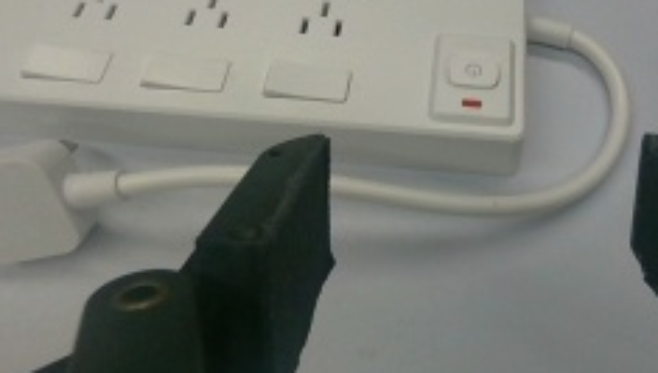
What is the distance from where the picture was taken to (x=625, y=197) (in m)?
0.207

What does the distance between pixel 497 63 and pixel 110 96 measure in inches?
5.39

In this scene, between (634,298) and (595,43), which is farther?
(595,43)

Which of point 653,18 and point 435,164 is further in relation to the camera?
point 653,18

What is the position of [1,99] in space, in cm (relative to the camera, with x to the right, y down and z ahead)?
(-11.4, -3.1, 23.4)

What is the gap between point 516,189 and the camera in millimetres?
215

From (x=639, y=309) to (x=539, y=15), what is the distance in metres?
0.131

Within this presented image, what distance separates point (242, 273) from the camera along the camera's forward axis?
7.4 centimetres

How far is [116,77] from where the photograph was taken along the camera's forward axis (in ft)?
0.755

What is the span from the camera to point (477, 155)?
0.209m

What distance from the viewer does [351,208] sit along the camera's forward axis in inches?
8.66

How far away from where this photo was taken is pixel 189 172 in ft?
0.655

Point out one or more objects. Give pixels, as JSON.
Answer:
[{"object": "cord", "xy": [424, 200]}]

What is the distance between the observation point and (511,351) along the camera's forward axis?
0.190 metres

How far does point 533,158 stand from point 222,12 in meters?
0.131

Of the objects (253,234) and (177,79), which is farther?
(177,79)

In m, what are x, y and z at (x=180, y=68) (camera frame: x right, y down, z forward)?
(-0.052, -0.043, 0.227)

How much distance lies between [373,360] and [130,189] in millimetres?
94
